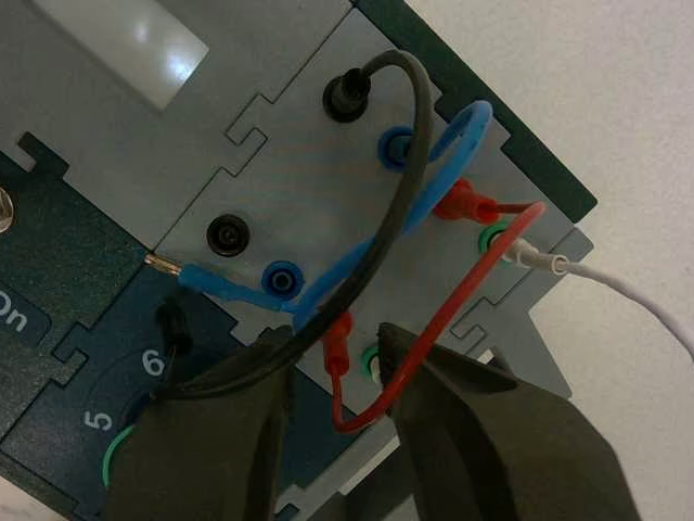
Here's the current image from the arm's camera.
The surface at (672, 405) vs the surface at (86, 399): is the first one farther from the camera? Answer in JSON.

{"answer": true}

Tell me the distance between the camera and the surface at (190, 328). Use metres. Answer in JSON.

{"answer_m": 0.155}

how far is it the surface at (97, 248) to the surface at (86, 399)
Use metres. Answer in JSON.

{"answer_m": 0.057}

